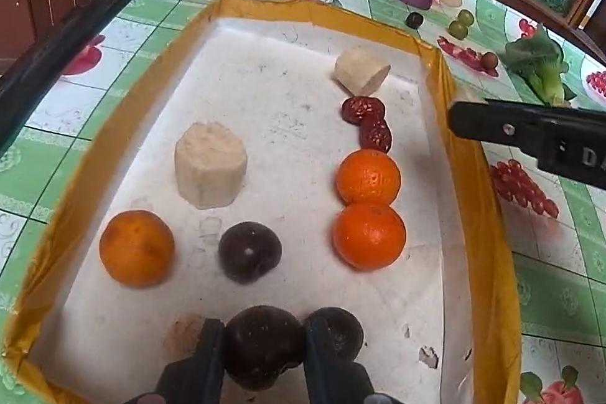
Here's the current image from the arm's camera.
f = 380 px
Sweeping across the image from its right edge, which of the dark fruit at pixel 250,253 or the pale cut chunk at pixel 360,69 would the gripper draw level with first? The pale cut chunk.
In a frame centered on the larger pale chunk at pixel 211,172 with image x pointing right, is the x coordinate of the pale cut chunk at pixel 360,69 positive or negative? Positive.
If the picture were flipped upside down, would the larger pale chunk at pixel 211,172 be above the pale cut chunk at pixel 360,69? Yes.
